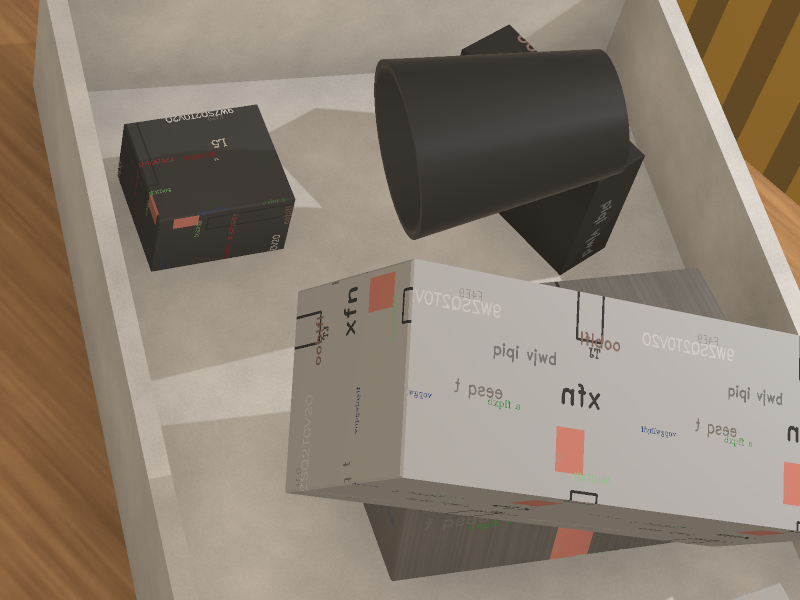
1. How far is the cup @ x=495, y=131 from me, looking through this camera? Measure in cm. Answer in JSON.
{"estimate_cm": 90.3}
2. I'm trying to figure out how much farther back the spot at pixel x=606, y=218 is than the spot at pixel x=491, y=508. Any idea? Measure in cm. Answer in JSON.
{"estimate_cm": 20.7}
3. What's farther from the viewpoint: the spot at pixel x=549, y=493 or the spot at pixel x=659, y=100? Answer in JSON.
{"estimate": "spot at pixel x=659, y=100"}
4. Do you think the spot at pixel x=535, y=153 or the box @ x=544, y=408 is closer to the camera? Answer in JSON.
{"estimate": "box @ x=544, y=408"}
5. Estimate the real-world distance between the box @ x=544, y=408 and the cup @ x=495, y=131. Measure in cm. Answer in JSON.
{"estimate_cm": 18.4}
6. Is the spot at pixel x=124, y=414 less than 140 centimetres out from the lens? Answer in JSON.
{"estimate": true}
